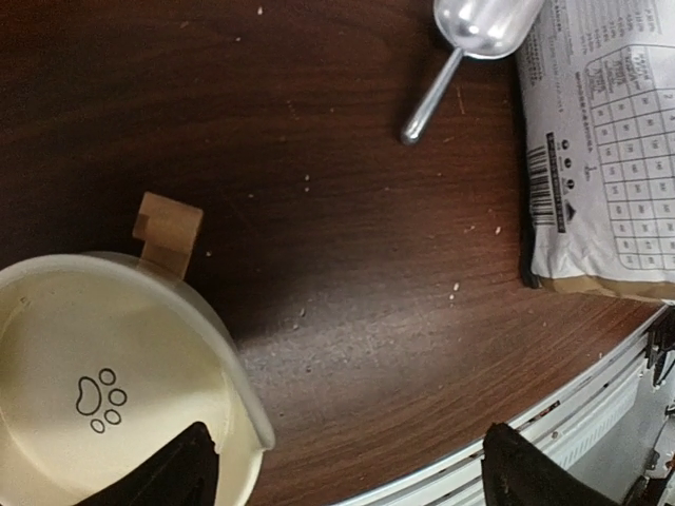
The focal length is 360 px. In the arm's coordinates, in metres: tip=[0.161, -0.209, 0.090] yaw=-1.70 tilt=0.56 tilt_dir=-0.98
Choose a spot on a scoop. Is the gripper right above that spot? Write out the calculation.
Scoop: at (483, 28)
Going straight down, the gripper lands at: (279, 360)
Offset right in the image: about 0.105 m
Offset up in the image: about 0.182 m
Image right, in the arm's axes = (cos(yaw), sin(yaw)) = (cos(-1.70), sin(-1.70)) = (-0.129, -0.992)
Image up, in the arm's axes = (-sin(yaw), cos(yaw)) = (0.992, -0.129)
Move = offset right * image right + offset up * image up = 0.105 * (-0.129, -0.992) + 0.182 * (0.992, -0.129) = (0.167, -0.128) m
Goal = tip + move = (0.161, -0.209) + (0.167, -0.128) = (0.328, -0.337) m
Distance to move = sqrt(0.167^2 + (-0.128)^2) = 0.210 m
Lined up (within 0.02 m)? 0.210 >= 0.02, so no
